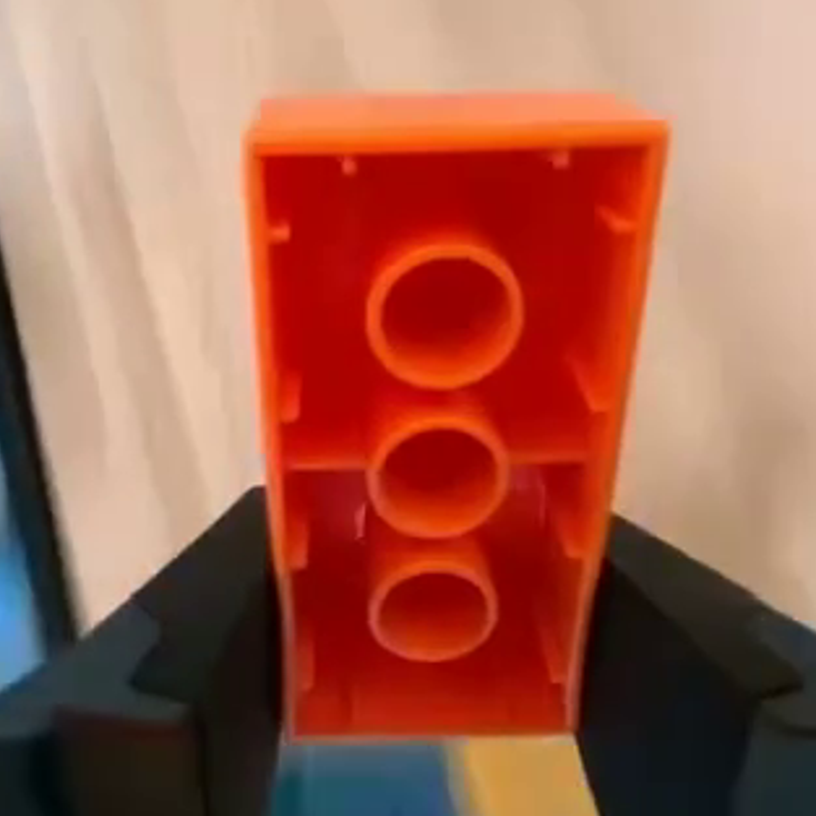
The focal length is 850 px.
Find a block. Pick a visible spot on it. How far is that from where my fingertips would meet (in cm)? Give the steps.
Where the fingertips would meet: pixel (422, 517), depth ≈ 10.9 cm
Block: pixel (454, 408), depth ≈ 7.6 cm
Forward = object depth − fingertip depth = 7.6 − 10.9 = -3.3 cm
Right of the fingertips ≈ 0.0 cm
Down from the fingertips ≈ -1.5 cm
Total distance = √(forward² + right² + down²) = √((-3.3)² + 0.0² + (-1.5)²) = 3.6 cm
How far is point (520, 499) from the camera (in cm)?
8.7
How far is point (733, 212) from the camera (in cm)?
31.6
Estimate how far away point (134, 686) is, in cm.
5.7
